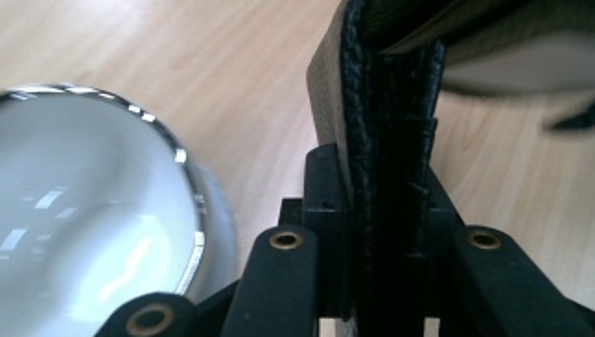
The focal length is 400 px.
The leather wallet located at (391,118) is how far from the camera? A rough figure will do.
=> Around 8 cm.
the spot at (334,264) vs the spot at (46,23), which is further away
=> The spot at (46,23).
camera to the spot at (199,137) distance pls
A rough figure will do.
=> Around 29 cm.
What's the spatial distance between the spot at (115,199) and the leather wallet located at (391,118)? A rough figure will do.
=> Around 21 cm.
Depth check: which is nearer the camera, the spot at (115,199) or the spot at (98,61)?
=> The spot at (115,199).
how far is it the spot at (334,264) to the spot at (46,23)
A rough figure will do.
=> Around 35 cm.
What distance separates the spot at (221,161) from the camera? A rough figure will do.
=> Around 28 cm.
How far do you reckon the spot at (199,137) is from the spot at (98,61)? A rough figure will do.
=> Around 11 cm.
